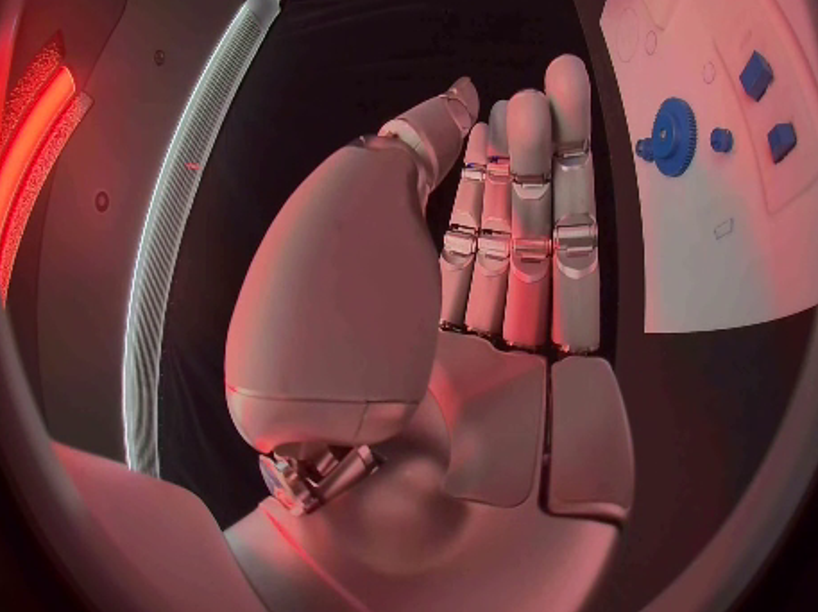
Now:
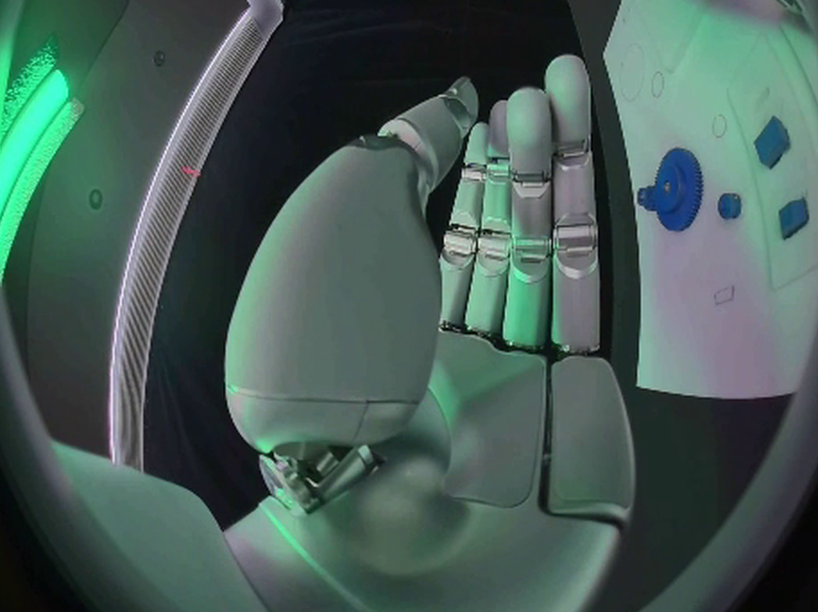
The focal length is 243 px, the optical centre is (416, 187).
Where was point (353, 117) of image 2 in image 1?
[354, 103]
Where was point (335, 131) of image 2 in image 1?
[339, 115]
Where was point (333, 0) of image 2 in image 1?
out of view
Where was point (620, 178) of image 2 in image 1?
[619, 135]
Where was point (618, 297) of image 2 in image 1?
[623, 250]
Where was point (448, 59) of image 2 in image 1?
[448, 38]
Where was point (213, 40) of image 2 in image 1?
[212, 36]
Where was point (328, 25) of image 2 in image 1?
[327, 13]
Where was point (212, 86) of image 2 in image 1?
[212, 82]
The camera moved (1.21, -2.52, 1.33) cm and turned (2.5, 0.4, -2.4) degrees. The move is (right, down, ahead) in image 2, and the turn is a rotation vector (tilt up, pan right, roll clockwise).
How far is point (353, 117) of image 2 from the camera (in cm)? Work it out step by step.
In image 1: (354, 103)
Lens distortion: too large to triangulate
Depth ≈ 88.3 cm
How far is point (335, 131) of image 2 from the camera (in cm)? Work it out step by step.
In image 1: (339, 115)
Lens distortion: too large to triangulate
Depth ≈ 89.1 cm
